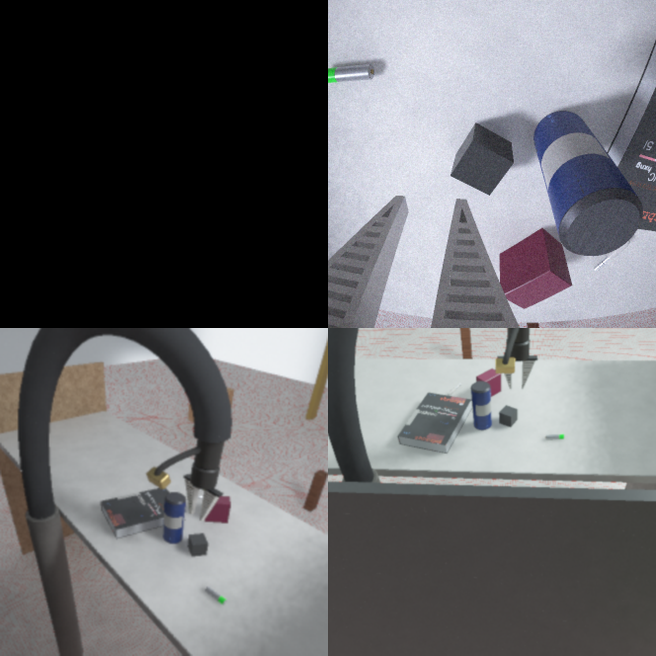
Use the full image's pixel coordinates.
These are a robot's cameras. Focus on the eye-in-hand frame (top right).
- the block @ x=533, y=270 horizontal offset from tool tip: right by 6.8 centimeters
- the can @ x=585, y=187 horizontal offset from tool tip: right by 8.0 centimeters
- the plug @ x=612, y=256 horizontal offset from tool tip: right by 17.9 centimeters
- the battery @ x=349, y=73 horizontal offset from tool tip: left by 10.4 centimeters
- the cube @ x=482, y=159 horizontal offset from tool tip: right by 1.8 centimeters
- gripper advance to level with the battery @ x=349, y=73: 12.8 centimeters
